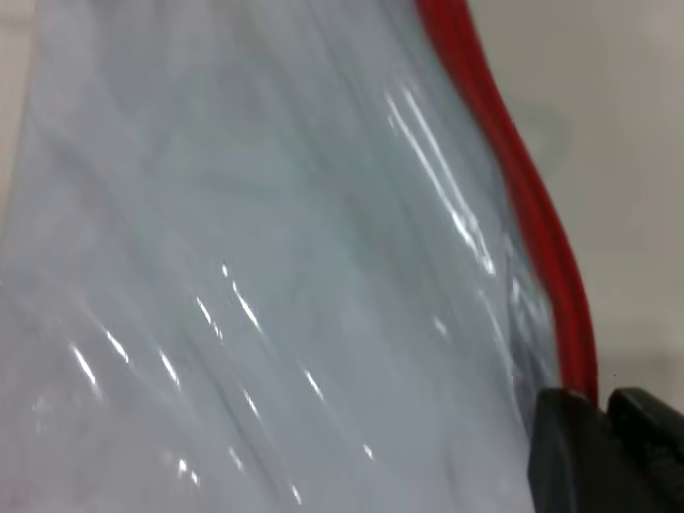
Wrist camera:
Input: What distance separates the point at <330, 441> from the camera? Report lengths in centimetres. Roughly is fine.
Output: 21
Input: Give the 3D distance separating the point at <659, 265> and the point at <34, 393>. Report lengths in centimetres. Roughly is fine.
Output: 22
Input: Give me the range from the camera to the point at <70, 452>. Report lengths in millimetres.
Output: 233
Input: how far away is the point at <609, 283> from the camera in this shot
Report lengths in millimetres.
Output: 205
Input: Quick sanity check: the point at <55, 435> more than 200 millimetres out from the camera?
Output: yep
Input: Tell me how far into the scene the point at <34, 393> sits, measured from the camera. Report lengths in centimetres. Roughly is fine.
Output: 24
